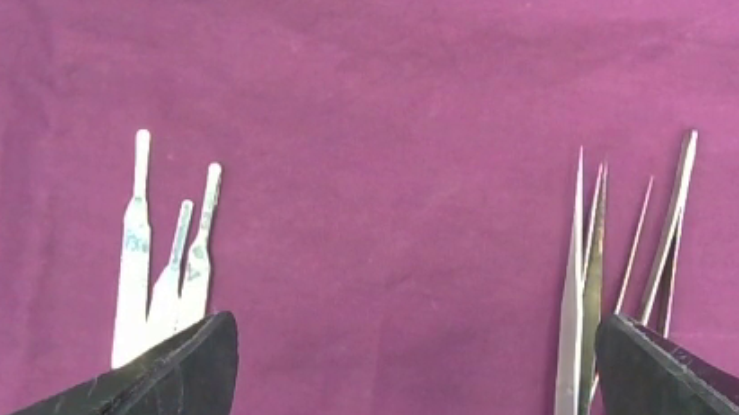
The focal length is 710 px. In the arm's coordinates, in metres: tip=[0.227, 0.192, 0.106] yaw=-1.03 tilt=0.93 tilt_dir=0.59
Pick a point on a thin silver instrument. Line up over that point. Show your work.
Thin silver instrument: pixel (139, 232)
Going straight down, the gripper lands at: (436, 314)
Gap right in the picture ~ -0.102 m
Gap up in the picture ~ 0.028 m
Picture right, in the arm's axes = (cos(yaw), sin(yaw)) = (cos(-1.03), sin(-1.03)) = (0.515, -0.857)
Picture up, in the arm's axes = (-sin(yaw), cos(yaw)) = (0.857, 0.515)
Move = gap right * picture right + gap up * picture up = -0.102 * (0.515, -0.857) + 0.028 * (0.857, 0.515) = (-0.029, 0.102) m
Target = tip + move = (0.227, 0.192) + (-0.029, 0.102) = (0.198, 0.294) m
Distance to move = sqrt((-0.029)**2 + 0.102**2) = 0.106 m
Lined up already (within 0.02 m)? 0.106 >= 0.02, so no
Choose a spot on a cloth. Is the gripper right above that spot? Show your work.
Cloth: pixel (385, 11)
Going straight down, the gripper lands at: (436, 314)
Gap right in the picture ~ -0.017 m
Gap up in the picture ~ 0.101 m
Picture right, in the arm's axes = (cos(yaw), sin(yaw)) = (cos(-1.03), sin(-1.03)) = (0.515, -0.857)
Picture up, in the arm's axes = (-sin(yaw), cos(yaw)) = (0.857, 0.515)
Move = gap right * picture right + gap up * picture up = -0.017 * (0.515, -0.857) + 0.101 * (0.857, 0.515) = (0.078, 0.067) m
Target = tip + move = (0.227, 0.192) + (0.078, 0.067) = (0.305, 0.259) m
Distance to move = sqrt(0.078**2 + 0.067**2) = 0.103 m
Lined up (within 0.02 m)? 0.103 >= 0.02, so no
